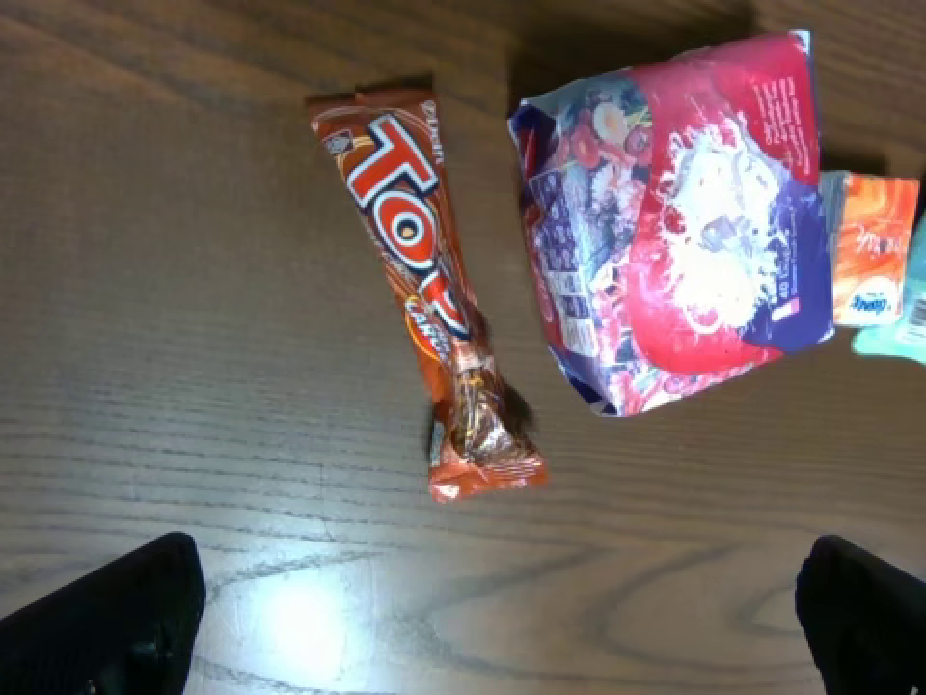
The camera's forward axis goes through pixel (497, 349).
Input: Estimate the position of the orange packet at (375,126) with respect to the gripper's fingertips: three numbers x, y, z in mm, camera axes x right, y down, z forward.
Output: -46, -117, 139
